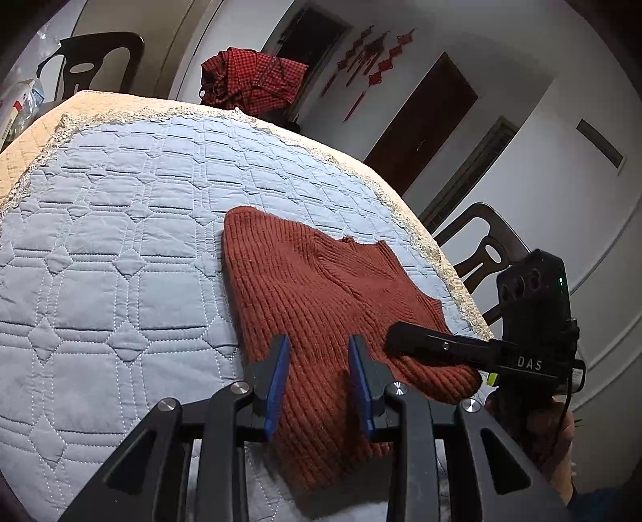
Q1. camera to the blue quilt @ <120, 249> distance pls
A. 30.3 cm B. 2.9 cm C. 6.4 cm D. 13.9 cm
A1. D

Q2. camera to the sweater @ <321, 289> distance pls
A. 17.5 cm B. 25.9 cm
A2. A

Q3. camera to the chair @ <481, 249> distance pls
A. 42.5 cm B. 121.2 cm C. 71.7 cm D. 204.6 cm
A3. C

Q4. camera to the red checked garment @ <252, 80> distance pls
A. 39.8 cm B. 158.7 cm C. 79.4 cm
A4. C

